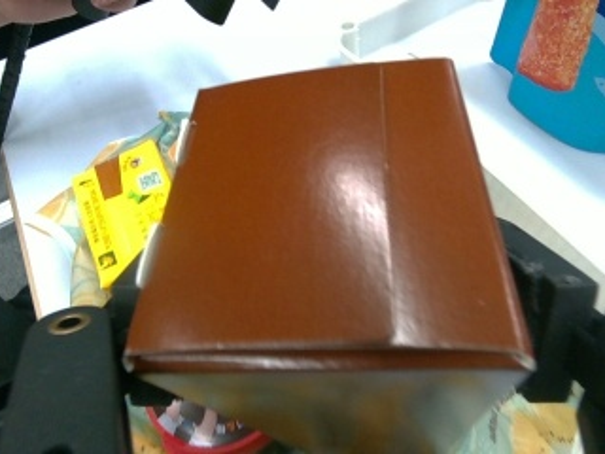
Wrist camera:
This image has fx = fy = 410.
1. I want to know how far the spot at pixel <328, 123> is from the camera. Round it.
Roughly 9 cm.
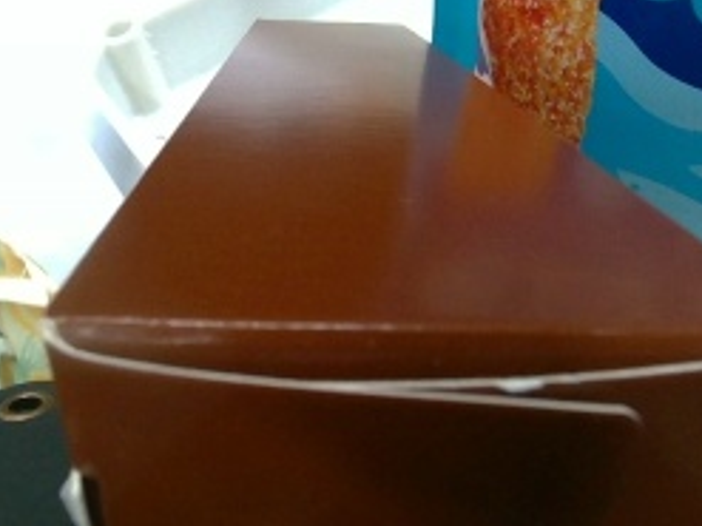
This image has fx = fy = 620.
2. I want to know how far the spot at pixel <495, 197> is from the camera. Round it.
Roughly 8 cm.
